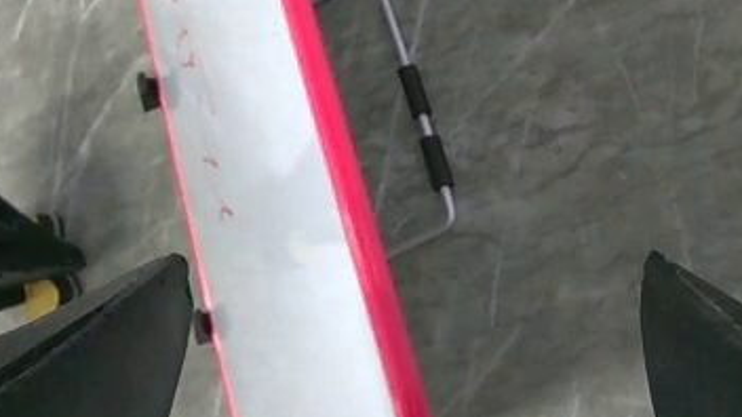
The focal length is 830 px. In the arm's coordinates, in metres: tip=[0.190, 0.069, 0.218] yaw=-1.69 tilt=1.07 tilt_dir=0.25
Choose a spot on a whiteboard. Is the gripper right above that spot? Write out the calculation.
Whiteboard: pixel (327, 405)
Where the gripper would land: (736, 261)
Offset right in the image: about -0.061 m
Offset up in the image: about -0.036 m
Image right, in the arm's axes = (cos(yaw), sin(yaw)) = (cos(-1.69), sin(-1.69)) = (-0.119, -0.993)
Image up, in the arm's axes = (-sin(yaw), cos(yaw)) = (0.993, -0.119)
Move = offset right * image right + offset up * image up = -0.061 * (-0.119, -0.993) + (-0.036) * (0.993, -0.119) = (-0.028, 0.065) m
Goal = tip + move = (0.190, 0.069) + (-0.028, 0.065) = (0.162, 0.134) m
Length of the move = sqrt((-0.028)^2 + 0.065^2) = 0.071 m
Lined up (within 0.02 m)? 0.071 >= 0.02, so no
